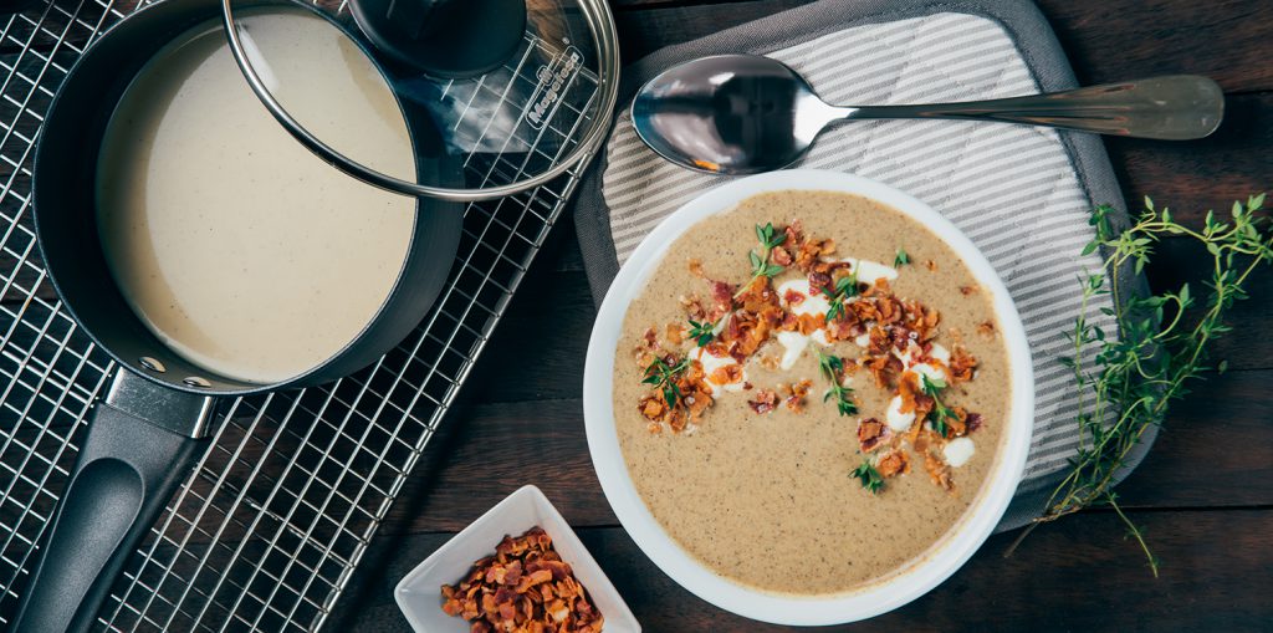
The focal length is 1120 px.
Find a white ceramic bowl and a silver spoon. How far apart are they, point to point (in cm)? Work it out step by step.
White ceramic bowl: at (679, 556), depth ≈ 37.0 cm
Silver spoon: at (795, 116), depth ≈ 38.8 cm
Difference in the image plane ≈ 15.4 cm
Depth difference = 38.8 − 37.0 = 1.8 cm
Distance = √(difference in the image plane² + depth difference²) = √(15.4² + 1.8²) = 15.5 cm
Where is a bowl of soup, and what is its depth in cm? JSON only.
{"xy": [809, 397], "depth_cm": 36.2}
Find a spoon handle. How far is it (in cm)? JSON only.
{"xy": [1089, 110], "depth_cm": 38.3}
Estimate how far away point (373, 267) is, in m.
0.337
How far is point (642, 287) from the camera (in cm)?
36.5
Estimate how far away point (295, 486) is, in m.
0.408
